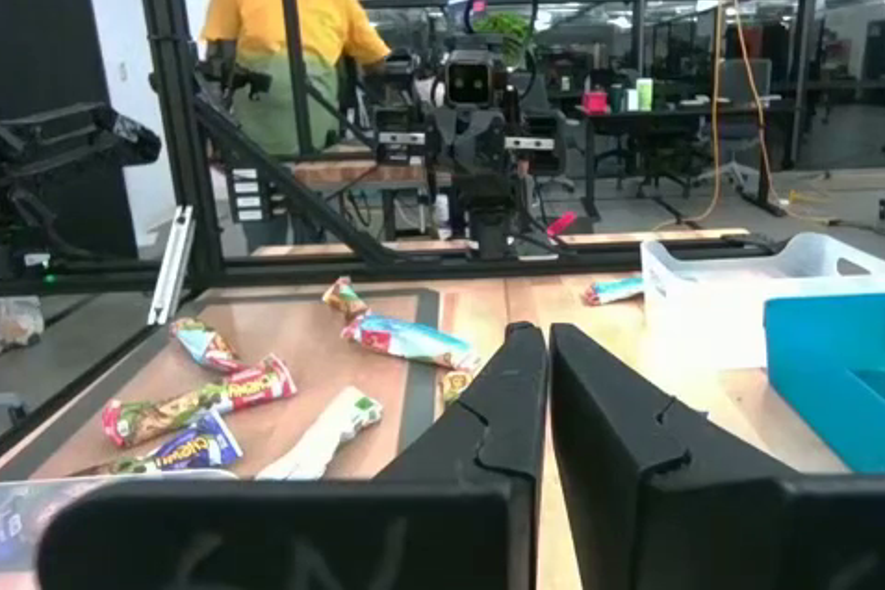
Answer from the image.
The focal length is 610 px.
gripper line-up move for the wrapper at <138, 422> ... left 27.1 cm, down 21.0 cm
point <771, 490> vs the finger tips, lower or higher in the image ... lower
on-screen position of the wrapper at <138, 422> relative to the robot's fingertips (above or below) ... below
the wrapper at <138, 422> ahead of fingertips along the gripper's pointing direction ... 26.5 cm
